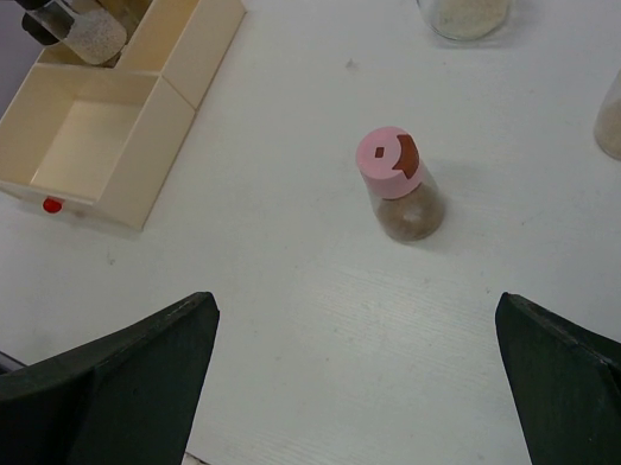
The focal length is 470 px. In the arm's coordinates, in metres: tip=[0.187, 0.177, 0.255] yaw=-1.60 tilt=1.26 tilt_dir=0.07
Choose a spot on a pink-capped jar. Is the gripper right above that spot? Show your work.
Pink-capped jar: at (406, 198)
Going straight down, the gripper lands at: (449, 379)
Gap right in the image: about -0.016 m
Gap up in the image: about 0.134 m
Image right, in the arm's axes = (cos(yaw), sin(yaw)) = (cos(-1.60), sin(-1.60)) = (-0.029, -1.000)
Image up, in the arm's axes = (-sin(yaw), cos(yaw)) = (1.000, -0.029)
Move = gap right * image right + gap up * image up = -0.016 * (-0.029, -1.000) + 0.134 * (1.000, -0.029) = (0.134, 0.012) m
New position = tip + move = (0.187, 0.177) + (0.134, 0.012) = (0.321, 0.189) m
Distance to move = sqrt(0.134^2 + 0.012^2) = 0.135 m
Lined up (within 0.02 m)? 0.135 >= 0.02, so no
